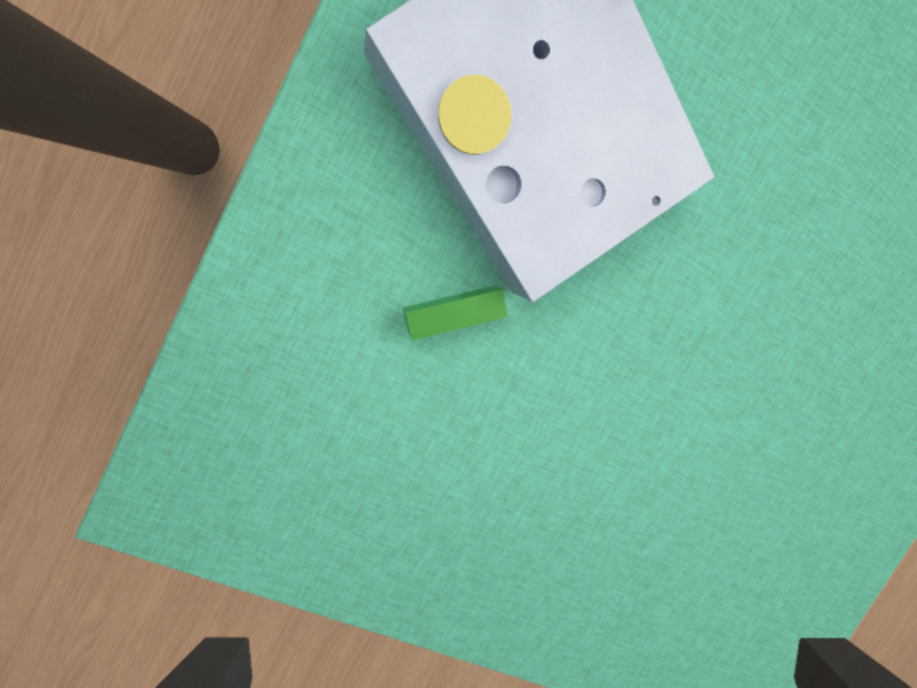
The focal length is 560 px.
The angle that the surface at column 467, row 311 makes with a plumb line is 90°.
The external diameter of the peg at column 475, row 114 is 46 mm.
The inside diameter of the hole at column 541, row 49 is 11 mm.
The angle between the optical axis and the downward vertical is 17°.
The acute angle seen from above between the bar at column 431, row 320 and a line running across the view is 12°.
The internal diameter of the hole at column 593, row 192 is 19 mm.
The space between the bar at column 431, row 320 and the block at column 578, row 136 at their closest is 9 mm.
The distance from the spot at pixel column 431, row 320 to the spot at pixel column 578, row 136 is 157 mm.
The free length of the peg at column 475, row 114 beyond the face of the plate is 7 mm.
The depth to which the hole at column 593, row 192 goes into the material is 7 mm.
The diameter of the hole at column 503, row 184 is 24 mm.
